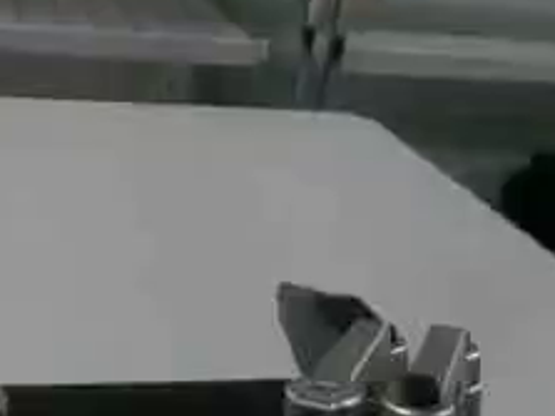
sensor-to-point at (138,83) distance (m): 1.5
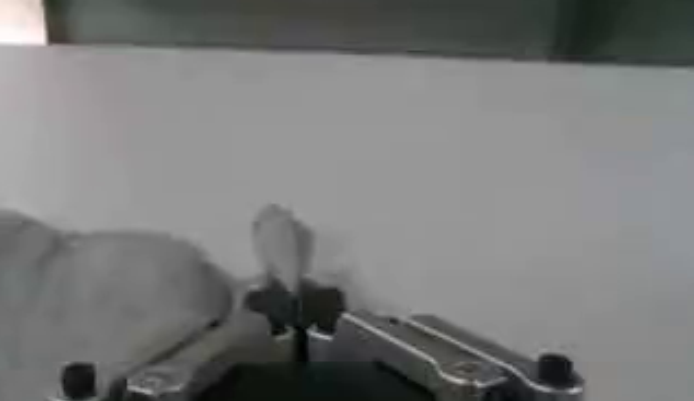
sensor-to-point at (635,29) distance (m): 1.2
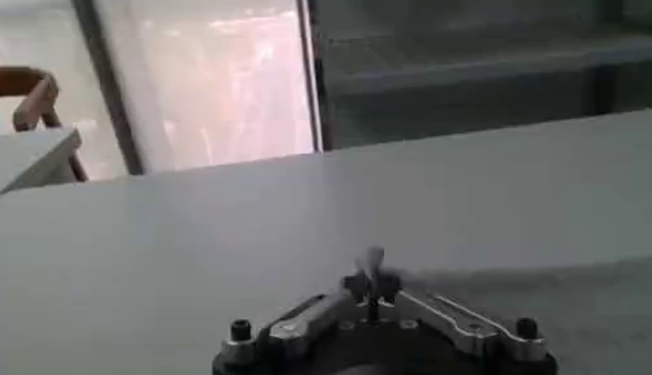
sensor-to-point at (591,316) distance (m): 0.2
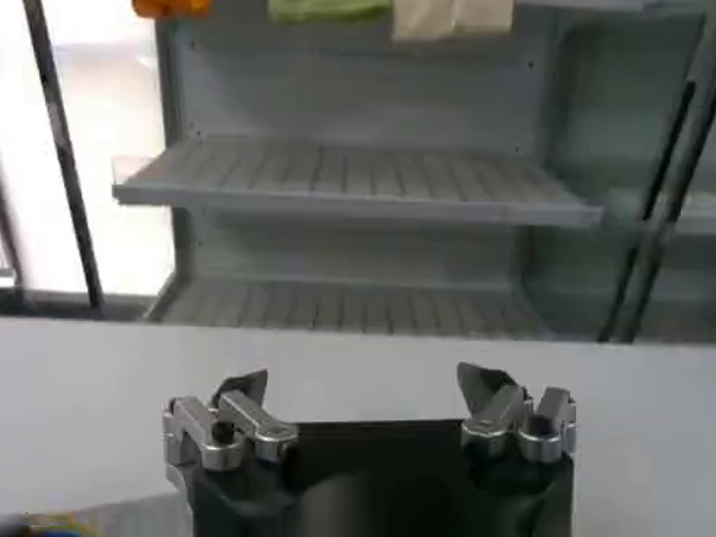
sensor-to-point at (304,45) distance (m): 1.1
